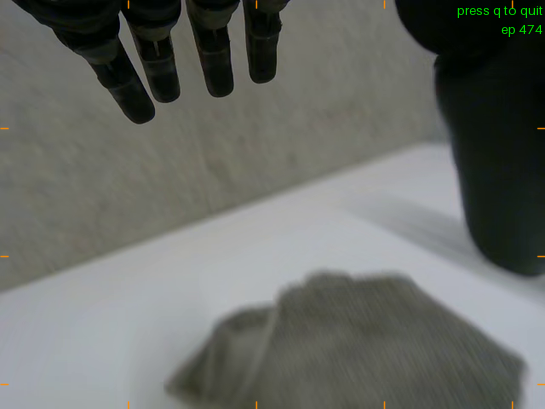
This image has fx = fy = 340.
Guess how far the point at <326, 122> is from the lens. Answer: Roughly 792 millimetres.
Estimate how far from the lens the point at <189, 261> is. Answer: Roughly 638 millimetres.
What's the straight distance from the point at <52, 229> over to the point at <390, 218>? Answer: Roughly 650 millimetres.
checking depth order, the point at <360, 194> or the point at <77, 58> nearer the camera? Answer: The point at <77, 58>.
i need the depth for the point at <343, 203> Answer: Roughly 748 millimetres.
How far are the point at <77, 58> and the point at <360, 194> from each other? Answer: Roughly 612 millimetres.
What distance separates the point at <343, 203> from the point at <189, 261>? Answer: Roughly 354 millimetres.
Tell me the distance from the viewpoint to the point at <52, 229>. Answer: Roughly 611 millimetres.
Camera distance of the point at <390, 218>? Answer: Roughly 680 millimetres.
